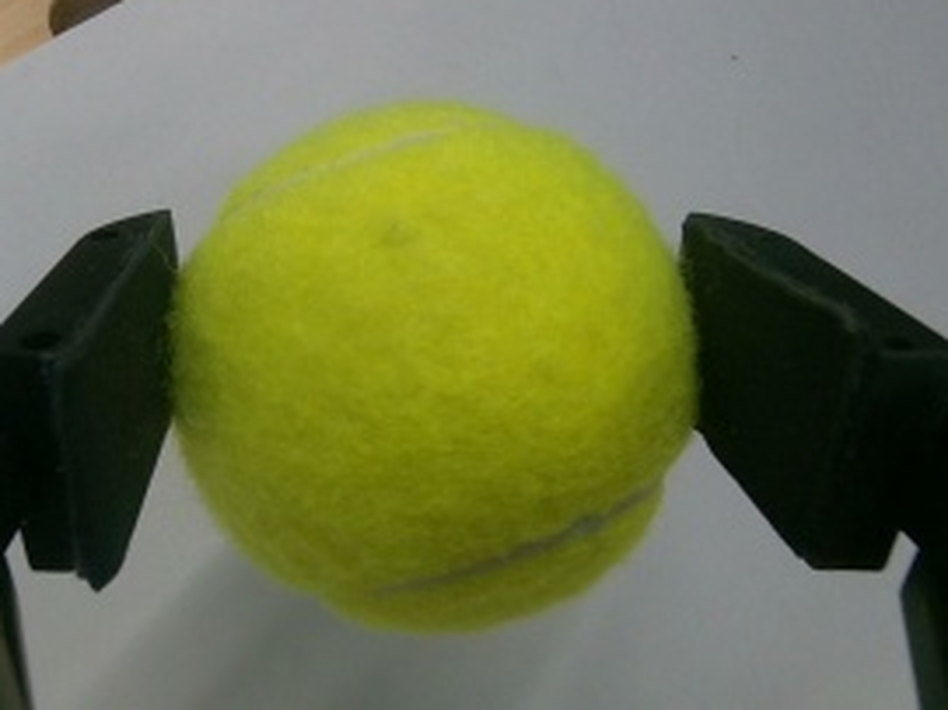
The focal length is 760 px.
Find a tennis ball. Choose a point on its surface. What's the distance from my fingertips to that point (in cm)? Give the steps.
Where the fingertips would meet: at (410, 298), depth ~ 10.8 cm
Tennis ball: at (435, 382), depth ~ 8.5 cm
Forward = object depth - fingertip depth = 8.5 - 10.8 = -2.3 cm
Right of the fingertips ~ 0.2 cm
Down from the fingertips ~ 1.0 cm
Total distance = sqrt(forward**2 + right**2 + down**2) = sqrt((-2.3)**2 + 0.2**2 + 1.0**2) = 2.5 cm
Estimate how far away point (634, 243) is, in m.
0.096
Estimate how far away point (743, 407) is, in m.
0.095
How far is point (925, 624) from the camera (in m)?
0.074
